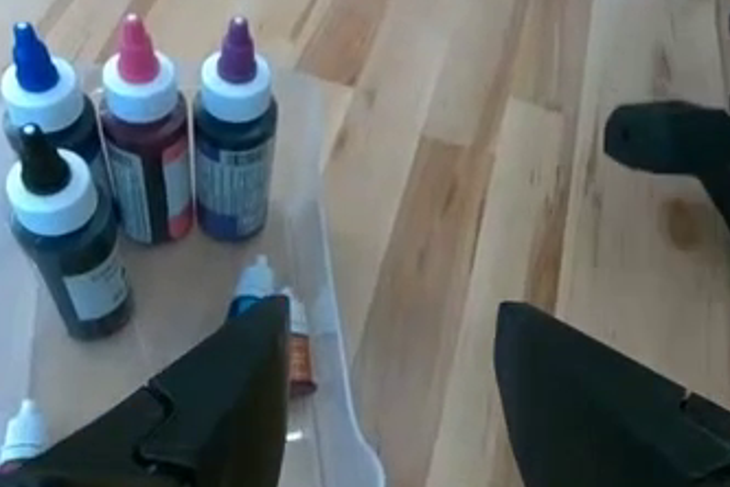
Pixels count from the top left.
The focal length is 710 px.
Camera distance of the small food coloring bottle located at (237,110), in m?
0.278 metres
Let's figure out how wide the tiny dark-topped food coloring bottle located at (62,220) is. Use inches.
1.2 inches
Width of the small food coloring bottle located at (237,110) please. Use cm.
3.2 centimetres
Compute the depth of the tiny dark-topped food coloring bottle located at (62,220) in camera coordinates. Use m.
0.242 metres
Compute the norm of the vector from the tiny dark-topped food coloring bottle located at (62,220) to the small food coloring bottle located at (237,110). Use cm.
7.8 centimetres
